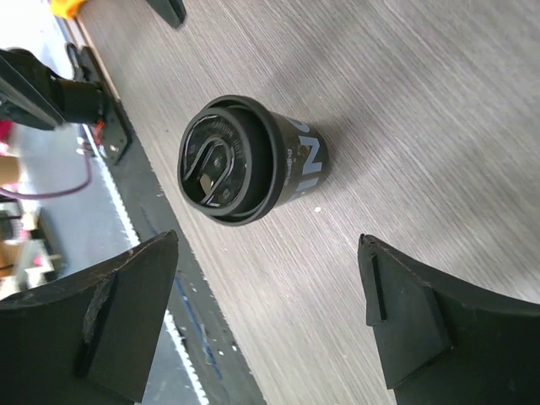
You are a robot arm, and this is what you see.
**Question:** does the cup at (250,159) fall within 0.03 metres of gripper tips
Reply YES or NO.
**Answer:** NO

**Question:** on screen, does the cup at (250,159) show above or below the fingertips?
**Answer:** above

